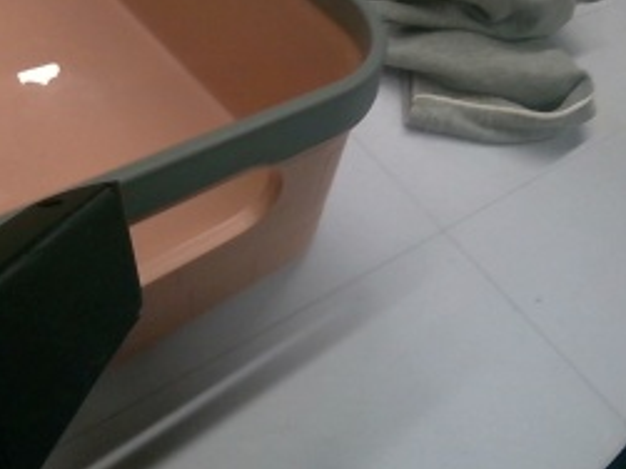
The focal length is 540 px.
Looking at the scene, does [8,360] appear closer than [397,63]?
Yes

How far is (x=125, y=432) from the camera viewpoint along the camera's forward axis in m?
0.17

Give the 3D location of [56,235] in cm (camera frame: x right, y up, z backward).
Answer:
(-3.3, 0.0, -7.3)

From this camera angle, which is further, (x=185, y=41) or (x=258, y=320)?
(x=185, y=41)

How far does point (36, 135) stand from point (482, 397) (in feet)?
0.67

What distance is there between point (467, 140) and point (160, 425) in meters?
0.19

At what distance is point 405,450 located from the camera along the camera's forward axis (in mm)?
172

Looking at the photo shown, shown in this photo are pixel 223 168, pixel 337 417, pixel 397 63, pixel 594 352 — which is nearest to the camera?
pixel 223 168

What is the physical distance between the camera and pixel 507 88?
0.880ft

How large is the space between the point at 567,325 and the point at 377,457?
0.10 metres

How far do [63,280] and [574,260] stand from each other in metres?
0.22

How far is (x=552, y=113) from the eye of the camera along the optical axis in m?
0.26

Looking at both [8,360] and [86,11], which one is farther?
[86,11]

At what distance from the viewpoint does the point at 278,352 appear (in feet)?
0.62

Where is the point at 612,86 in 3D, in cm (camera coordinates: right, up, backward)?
(18.5, 9.2, -32.1)

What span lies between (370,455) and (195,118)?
6.45 inches

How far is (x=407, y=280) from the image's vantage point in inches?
8.42

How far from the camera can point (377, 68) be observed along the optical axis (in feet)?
0.49

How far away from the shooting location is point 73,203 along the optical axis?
81mm

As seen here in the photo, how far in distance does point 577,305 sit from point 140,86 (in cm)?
21.8

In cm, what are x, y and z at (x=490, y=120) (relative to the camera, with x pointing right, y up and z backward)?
(9.0, 5.7, -26.8)

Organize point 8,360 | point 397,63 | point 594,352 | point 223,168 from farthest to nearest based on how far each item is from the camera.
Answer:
point 397,63, point 594,352, point 223,168, point 8,360

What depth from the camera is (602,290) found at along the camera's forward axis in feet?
0.73
